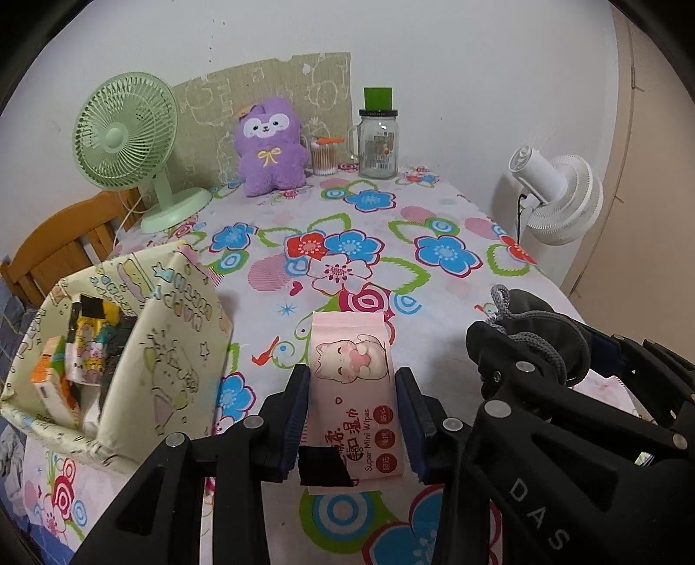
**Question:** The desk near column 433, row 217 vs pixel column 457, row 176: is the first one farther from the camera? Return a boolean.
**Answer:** False

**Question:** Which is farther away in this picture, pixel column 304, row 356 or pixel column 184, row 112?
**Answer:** Pixel column 184, row 112

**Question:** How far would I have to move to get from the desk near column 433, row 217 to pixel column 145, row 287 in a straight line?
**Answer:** 36.3 centimeters

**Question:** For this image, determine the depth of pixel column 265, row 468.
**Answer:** 6.1 centimeters

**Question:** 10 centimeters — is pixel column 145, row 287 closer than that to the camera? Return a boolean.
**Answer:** False

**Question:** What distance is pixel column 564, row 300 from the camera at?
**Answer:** 23.5 centimeters

